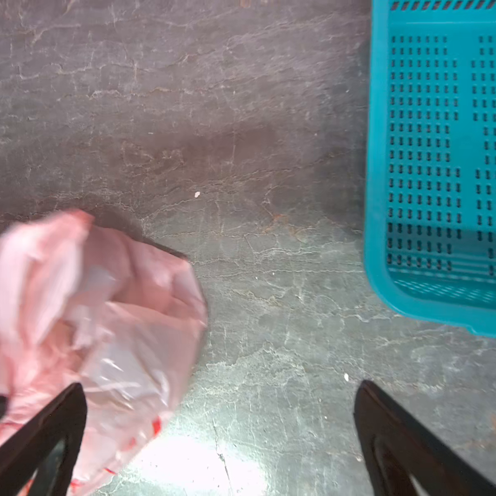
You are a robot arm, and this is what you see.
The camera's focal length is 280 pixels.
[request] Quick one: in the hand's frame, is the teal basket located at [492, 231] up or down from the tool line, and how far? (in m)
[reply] 0.027 down
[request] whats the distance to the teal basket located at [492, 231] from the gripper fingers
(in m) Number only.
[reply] 0.328
